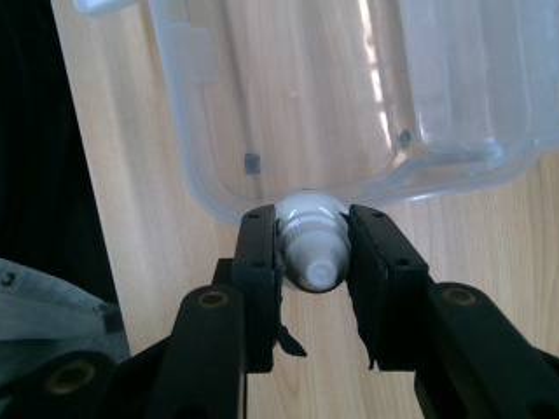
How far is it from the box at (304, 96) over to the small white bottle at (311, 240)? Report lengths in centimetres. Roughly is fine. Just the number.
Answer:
21
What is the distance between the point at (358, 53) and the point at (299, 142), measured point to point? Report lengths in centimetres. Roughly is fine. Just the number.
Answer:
8
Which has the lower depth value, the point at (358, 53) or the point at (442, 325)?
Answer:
point at (442, 325)
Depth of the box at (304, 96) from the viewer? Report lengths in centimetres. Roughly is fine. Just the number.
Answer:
28
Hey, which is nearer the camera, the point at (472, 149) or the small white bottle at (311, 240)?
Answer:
small white bottle at (311, 240)
